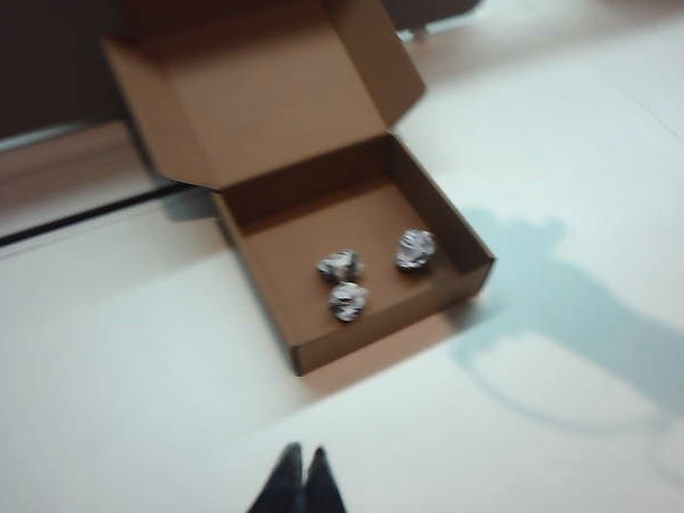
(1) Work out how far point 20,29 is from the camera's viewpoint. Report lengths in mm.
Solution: Roughly 517 mm
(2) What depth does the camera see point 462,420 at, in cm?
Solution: Roughly 44.4 cm
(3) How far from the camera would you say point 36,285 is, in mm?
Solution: Roughly 515 mm
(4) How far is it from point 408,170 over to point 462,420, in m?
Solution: Roughly 0.263 m
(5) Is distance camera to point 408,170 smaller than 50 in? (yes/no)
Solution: Yes
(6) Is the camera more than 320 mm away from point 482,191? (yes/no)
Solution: Yes
